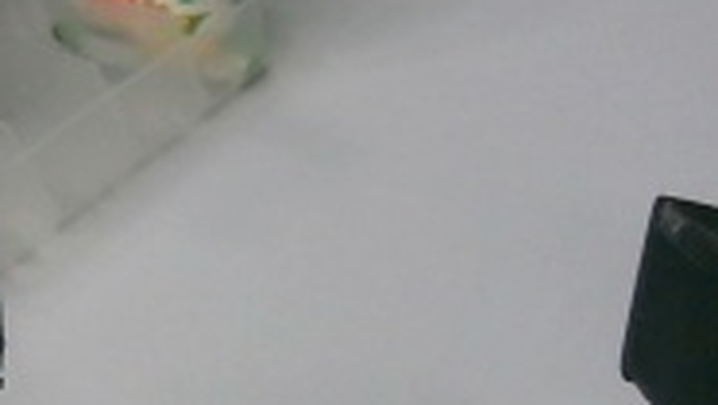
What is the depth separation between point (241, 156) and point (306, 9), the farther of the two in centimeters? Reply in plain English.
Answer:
10.8 cm, approximately.
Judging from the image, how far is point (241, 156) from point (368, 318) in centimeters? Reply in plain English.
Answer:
I get 12.8 cm.
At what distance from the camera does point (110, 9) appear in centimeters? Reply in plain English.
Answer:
Maybe 43.5 cm.
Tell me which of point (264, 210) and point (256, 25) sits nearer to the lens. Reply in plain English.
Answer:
Point (264, 210).
